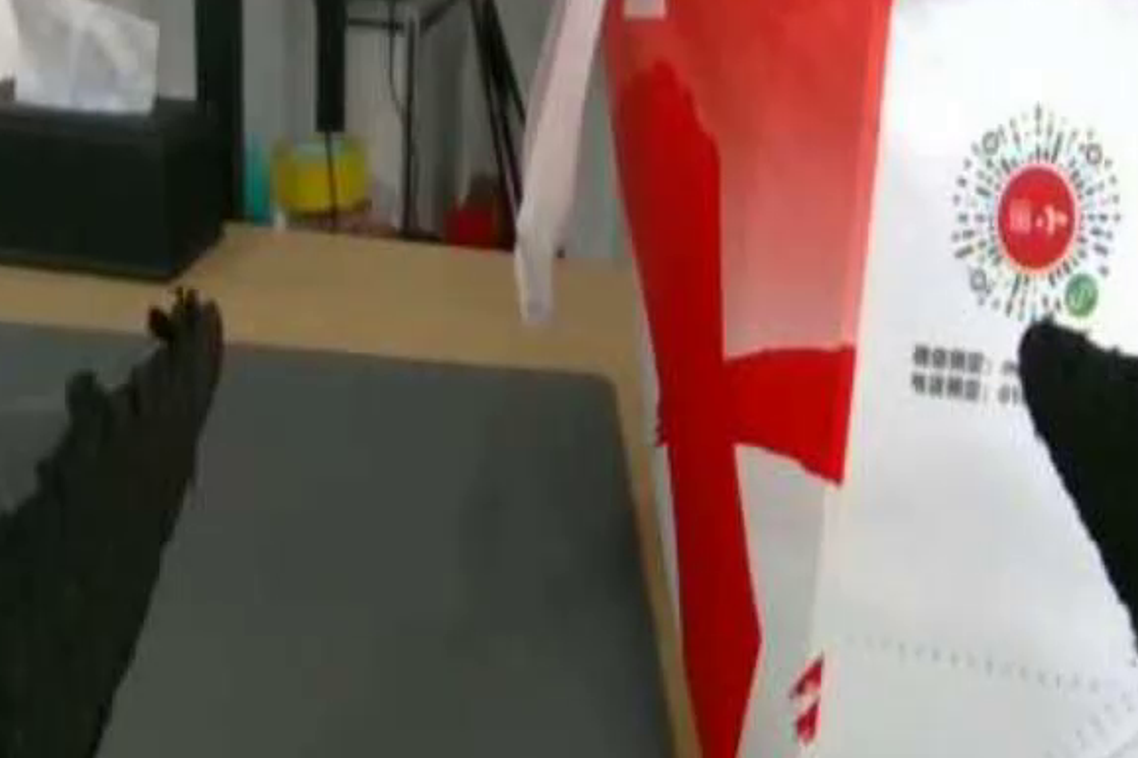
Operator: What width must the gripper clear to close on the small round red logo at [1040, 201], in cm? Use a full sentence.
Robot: The breadth of the small round red logo at [1040, 201] is about 2.1 cm.
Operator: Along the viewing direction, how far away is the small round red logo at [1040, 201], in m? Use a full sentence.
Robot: The range from the camera to the small round red logo at [1040, 201] is 0.261 m.
